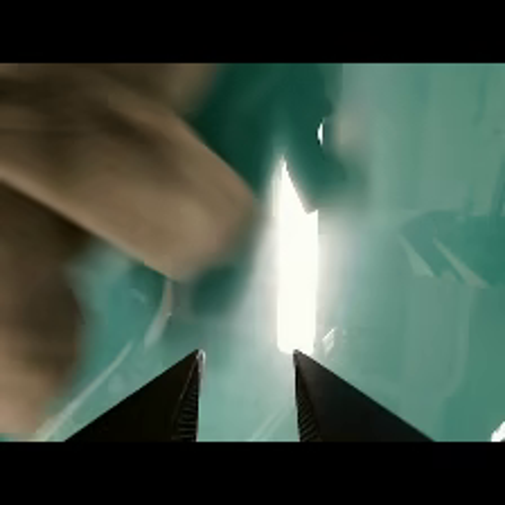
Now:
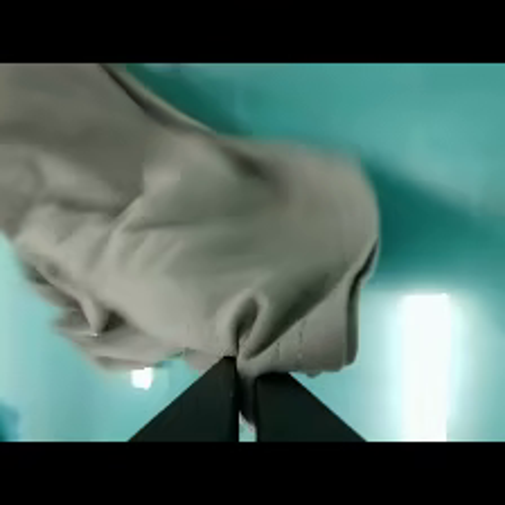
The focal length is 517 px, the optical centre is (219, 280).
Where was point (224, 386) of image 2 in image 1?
on the gripper
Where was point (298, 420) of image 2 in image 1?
on the gripper
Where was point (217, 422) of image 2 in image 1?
on the gripper
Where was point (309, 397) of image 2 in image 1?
on the gripper
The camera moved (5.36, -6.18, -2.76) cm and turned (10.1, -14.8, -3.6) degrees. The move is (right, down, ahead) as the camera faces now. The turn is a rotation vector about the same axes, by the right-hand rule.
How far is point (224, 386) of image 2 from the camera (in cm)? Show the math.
In image 1: it moves with the camera, so can't triangulate
Depth by eye ≈ 16.0 cm
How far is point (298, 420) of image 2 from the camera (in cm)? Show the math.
In image 1: it moves with the camera, so can't triangulate
Depth by eye ≈ 13.6 cm
